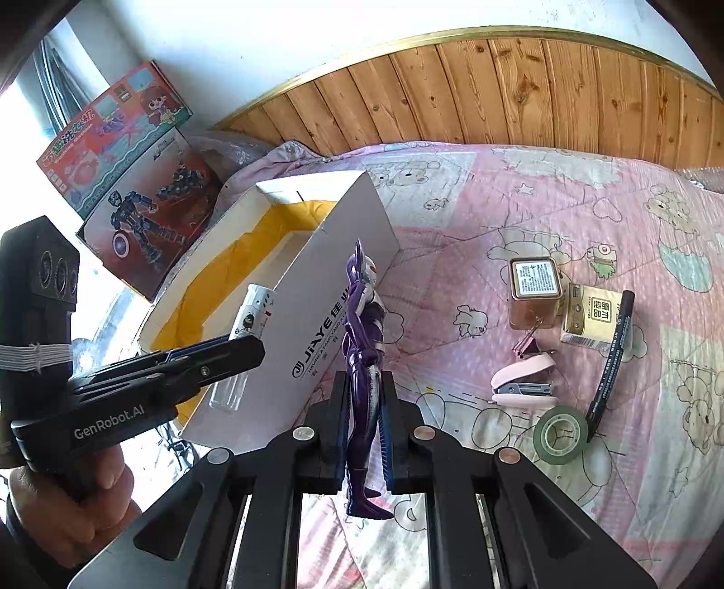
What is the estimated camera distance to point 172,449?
31.4 cm

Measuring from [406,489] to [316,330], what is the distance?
0.206m

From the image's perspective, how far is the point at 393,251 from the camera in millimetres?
345

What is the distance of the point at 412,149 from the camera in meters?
0.499

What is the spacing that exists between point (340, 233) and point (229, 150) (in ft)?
2.117

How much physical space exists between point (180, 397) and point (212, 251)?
0.328m

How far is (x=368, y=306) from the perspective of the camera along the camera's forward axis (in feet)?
0.413

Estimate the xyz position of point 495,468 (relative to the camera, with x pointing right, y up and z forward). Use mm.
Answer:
(38, -46, 63)

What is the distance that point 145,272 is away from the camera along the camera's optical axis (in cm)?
61.3

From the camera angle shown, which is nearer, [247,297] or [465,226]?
[247,297]

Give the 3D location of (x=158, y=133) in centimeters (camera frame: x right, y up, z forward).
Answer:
(-61.3, 52.4, 54.8)

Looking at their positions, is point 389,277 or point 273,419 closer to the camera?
point 273,419

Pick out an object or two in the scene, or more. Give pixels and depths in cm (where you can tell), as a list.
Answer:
- tin box (535, 289): 20.0 cm
- tape roll (561, 435): 16.7 cm
- pink stapler (525, 383): 19.4 cm
- yellow carton (588, 319): 18.5 cm
- black marker (611, 363)

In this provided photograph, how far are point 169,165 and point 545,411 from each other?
98.2 centimetres

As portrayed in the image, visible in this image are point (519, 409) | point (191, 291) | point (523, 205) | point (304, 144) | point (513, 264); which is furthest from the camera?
point (304, 144)

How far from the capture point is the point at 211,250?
1.190 ft

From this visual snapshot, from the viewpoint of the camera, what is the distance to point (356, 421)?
3.94 inches

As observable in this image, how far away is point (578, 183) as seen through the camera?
29.2cm
